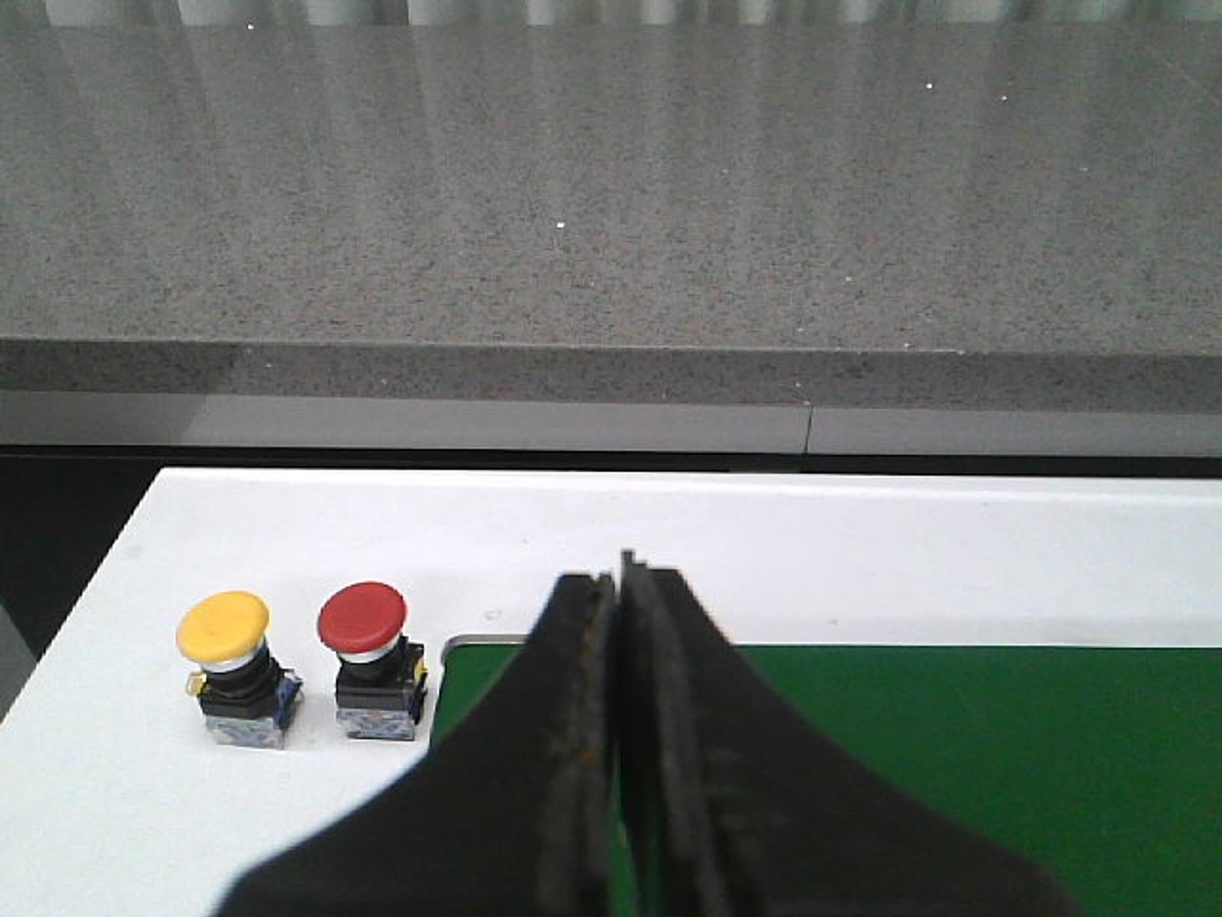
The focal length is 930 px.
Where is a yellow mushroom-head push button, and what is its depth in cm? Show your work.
Location: (249, 696)
Edge pixels: (196, 694), (274, 658)
Apparent size = sqrt((274 - 196)^2 + (694 - 658)^2) = 86 px
Real size: about 3.8 cm
Depth = focal length * real size / apparent size = 930 * 3.8 / 86 = 41.1 cm
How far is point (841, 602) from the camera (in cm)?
50.9
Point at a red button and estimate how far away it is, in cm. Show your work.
Location: (363, 616)
Edge pixels: (319, 618), (405, 618)
Apparent size = 405 - 319 = 86 px
Real size: about 3.8 cm
Depth = focal length * real size / apparent size = 930 * 3.8 / 86 = 41.1 cm
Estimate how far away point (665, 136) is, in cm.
77.7
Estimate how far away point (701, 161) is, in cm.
73.7
